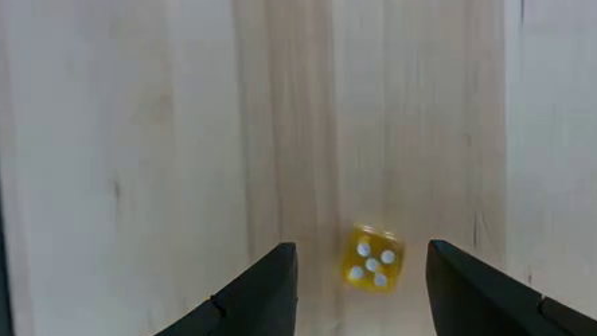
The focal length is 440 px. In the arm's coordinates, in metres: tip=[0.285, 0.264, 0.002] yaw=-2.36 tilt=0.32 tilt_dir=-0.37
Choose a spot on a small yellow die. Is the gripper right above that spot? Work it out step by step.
Small yellow die: at (375, 249)
Going straight down, the gripper lands at: (374, 262)
Gap right in the image ≈ -0.001 m
Gap up in the image ≈ 0.004 m
Image right, in the arm's axes = (cos(yaw), sin(yaw)) = (cos(-2.36), sin(-2.36)) = (-0.710, -0.704)
Image up, in the arm's axes = (-sin(yaw), cos(yaw)) = (0.704, -0.710)
Move = gap right * image right + gap up * image up = -0.001 * (-0.710, -0.704) + 0.004 * (0.704, -0.710) = (0.004, -0.002) m
New position = tip + move = (0.285, 0.264) + (0.004, -0.002) = (0.289, 0.262) m
Length of the move = sqrt(0.004^2 + (-0.002)^2) = 0.004 m
Lined up (within 0.02 m)? 0.004 < 0.02, so yes
